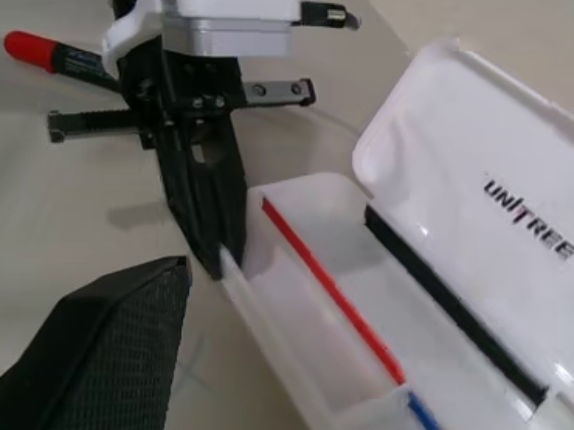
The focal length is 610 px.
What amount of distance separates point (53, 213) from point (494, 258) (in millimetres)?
214

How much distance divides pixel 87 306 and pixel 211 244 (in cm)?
20.9

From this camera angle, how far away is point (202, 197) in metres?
0.285

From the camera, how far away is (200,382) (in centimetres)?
25.3

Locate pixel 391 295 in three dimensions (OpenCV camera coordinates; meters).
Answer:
(0.051, 0.039, 0.293)

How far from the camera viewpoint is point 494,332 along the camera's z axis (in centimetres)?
27.0

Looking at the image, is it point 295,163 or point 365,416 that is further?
point 295,163

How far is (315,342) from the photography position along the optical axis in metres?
0.274

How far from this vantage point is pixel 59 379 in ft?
0.213

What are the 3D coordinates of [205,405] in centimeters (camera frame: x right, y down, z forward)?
(-3.2, 7.6, 24.6)

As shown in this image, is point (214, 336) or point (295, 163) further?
point (295, 163)

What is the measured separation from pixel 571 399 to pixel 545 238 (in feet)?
0.230

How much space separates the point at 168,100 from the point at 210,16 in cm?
4.5

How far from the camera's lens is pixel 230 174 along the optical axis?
291 millimetres

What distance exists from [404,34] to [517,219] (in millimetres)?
298

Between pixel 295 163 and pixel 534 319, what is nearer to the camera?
pixel 534 319

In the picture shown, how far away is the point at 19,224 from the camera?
12.00 inches

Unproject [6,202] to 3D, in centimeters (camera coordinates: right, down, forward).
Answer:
(-13.6, -0.6, 31.4)

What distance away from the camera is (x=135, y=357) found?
8.0 cm

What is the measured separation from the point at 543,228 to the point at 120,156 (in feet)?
0.749

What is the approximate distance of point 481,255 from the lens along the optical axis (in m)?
0.279
